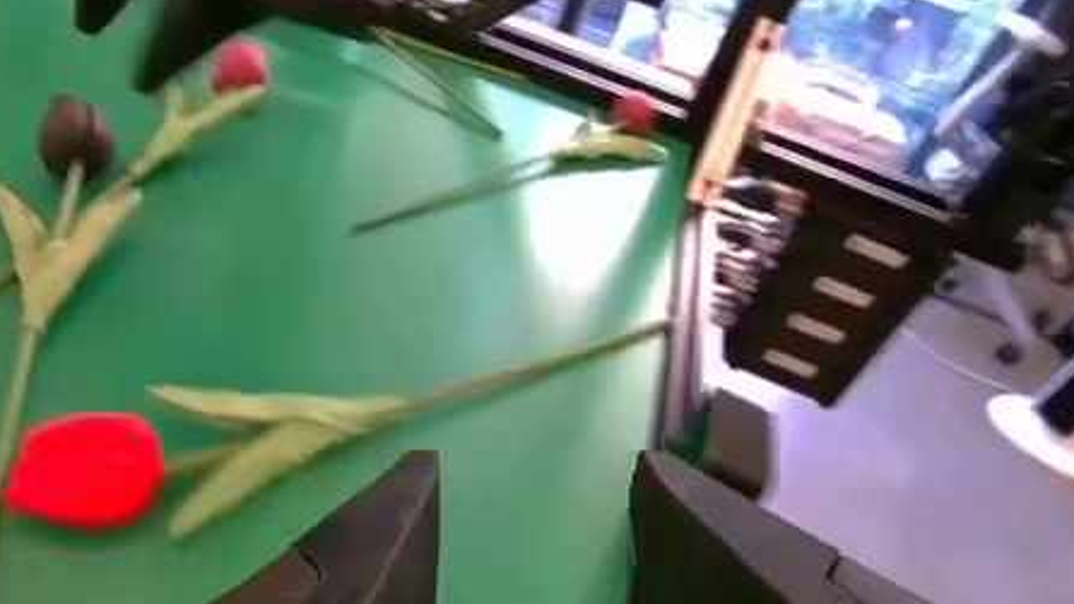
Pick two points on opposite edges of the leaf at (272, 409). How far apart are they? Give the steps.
Real size ≈ 8.4 cm
Edges: (169, 405), (388, 414)
Size in pixels = √((388 − 169)² + (414 − 405)²) = 219 px
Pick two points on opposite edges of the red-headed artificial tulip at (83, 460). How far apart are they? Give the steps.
Real size ≈ 3.7 cm
Edges: (83, 415), (83, 528)
Size in pixels = 528 − 415 = 113 px
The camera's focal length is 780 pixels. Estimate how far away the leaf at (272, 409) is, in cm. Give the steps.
Depth = focal length × real size / size in pixels = 780 × 8.4 / 219 = 29.9 cm
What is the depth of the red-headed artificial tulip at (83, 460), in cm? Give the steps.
Depth = focal length × real size / size in pixels = 780 × 3.7 / 113 = 25.5 cm
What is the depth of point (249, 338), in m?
0.334
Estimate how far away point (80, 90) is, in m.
0.448
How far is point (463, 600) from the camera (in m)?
0.266
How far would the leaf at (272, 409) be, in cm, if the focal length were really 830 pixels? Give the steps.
Depth = focal length × real size / size in pixels = 830 × 8.4 / 219 = 31.8 cm
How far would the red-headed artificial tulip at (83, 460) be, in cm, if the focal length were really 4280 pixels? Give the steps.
Depth = focal length × real size / size in pixels = 4280 × 3.7 / 113 = 140.1 cm
